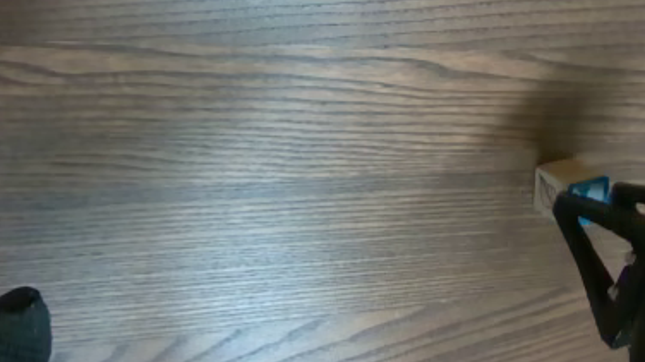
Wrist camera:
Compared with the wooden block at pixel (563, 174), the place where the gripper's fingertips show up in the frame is lower.
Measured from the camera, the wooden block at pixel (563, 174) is 335 mm away.
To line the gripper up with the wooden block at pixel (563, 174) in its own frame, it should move 140 mm right and 103 mm down.
